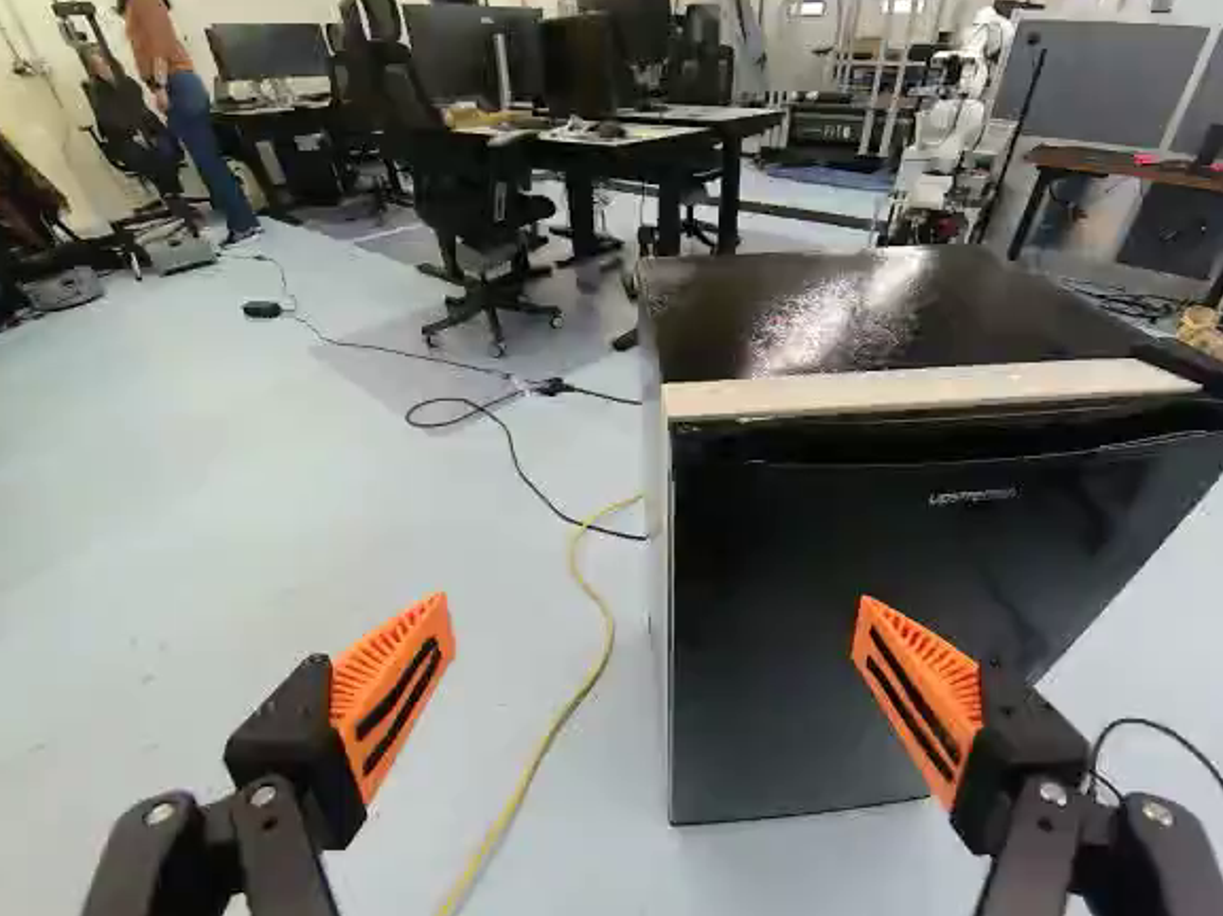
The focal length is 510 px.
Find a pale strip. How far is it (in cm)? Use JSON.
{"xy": [931, 389], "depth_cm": 38.3}
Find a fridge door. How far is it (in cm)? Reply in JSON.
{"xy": [804, 588], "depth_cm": 44.7}
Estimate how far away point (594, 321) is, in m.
2.42
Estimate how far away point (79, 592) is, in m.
1.28
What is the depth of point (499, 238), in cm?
180.6
